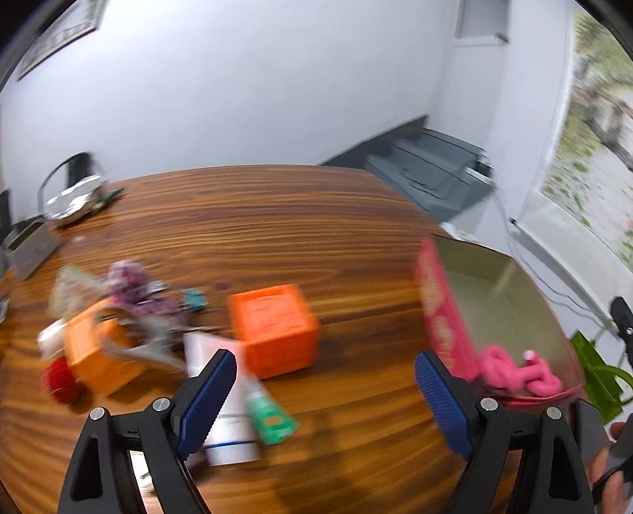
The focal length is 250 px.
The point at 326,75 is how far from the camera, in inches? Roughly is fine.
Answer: 58 in
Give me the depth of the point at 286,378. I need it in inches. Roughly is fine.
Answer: 8 in
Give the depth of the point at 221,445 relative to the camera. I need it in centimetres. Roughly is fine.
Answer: 12 cm
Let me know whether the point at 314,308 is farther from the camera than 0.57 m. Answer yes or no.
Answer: No
